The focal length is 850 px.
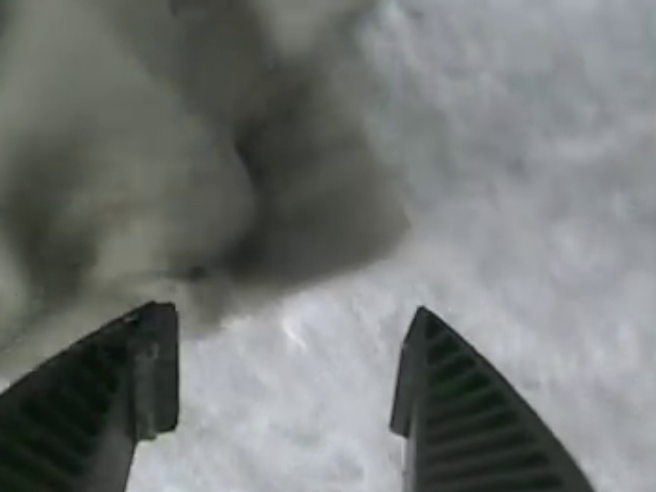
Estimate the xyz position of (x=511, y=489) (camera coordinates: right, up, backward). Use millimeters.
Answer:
(20, -26, -97)

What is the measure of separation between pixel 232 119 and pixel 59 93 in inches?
1.19

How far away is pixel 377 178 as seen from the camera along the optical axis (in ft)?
0.513

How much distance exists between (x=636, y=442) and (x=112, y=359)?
123mm

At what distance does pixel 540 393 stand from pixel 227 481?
0.229 ft

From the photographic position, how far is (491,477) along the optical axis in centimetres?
9.8

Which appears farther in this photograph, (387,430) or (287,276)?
(387,430)

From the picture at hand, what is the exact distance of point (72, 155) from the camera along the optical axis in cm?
14.0

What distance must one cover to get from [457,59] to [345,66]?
0.019 m

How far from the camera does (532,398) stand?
0.607 feet

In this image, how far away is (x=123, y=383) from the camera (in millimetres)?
115

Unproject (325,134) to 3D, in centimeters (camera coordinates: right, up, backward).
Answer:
(0.0, 2.0, -15.1)

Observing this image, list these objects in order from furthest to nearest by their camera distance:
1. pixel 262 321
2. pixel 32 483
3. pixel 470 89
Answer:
pixel 262 321 → pixel 470 89 → pixel 32 483

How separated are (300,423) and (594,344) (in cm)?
6.2

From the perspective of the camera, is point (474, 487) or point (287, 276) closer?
point (474, 487)

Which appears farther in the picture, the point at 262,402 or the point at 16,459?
the point at 262,402

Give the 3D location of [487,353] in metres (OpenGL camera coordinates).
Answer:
(0.032, -0.022, -0.178)

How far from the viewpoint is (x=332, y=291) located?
168mm

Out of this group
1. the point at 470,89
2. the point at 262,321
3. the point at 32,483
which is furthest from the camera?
the point at 262,321

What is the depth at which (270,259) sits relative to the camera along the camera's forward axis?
0.163 metres

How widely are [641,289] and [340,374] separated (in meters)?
0.061

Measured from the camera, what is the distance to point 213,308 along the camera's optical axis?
16.8cm

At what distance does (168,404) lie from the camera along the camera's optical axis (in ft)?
0.417
